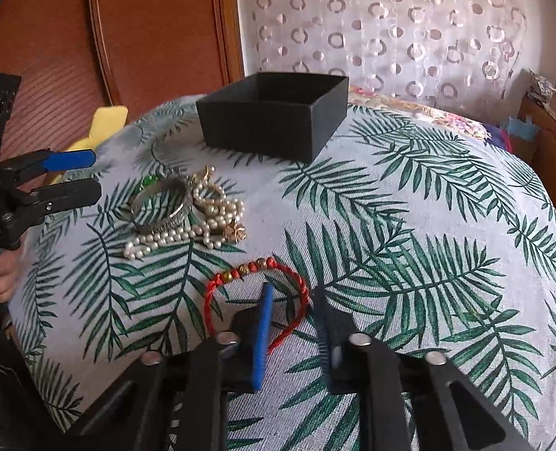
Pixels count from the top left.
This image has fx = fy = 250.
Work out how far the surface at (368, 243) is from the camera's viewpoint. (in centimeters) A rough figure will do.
I'd estimate 15 cm.
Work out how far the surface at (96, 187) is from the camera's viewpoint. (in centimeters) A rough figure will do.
I'd estimate 13 cm.
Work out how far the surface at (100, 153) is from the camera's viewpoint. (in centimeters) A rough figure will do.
I'd estimate 32 cm.
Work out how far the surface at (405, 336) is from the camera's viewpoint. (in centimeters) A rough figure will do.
I'd estimate 11 cm.
